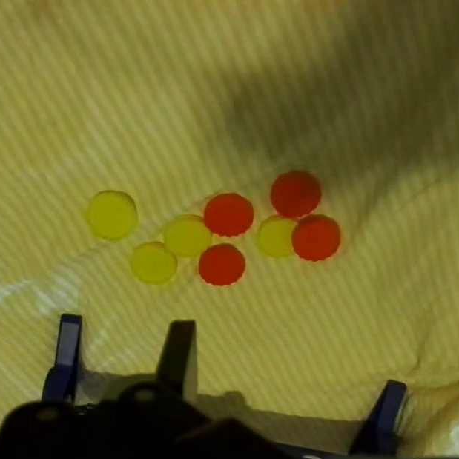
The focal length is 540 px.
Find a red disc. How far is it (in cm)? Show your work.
Location: (222, 258)
Endpoints: (199, 264), (245, 264)
Apparent span = 245 - 199 = 46 px
True span: about 3.1 cm
Distance from the camera = focal length * true span / apparent span = 540 * 3.1 / 46 = 36.4 cm
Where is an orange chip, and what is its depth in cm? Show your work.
Location: (315, 238)
Endpoints: (292, 238), (340, 238)
Apparent span = 340 - 292 = 48 px
True span: about 3.2 cm
Distance from the camera = focal length * true span / apparent span = 540 * 3.2 / 48 = 36.0 cm
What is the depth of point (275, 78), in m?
0.303
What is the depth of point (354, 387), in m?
0.427
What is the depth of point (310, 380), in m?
0.423
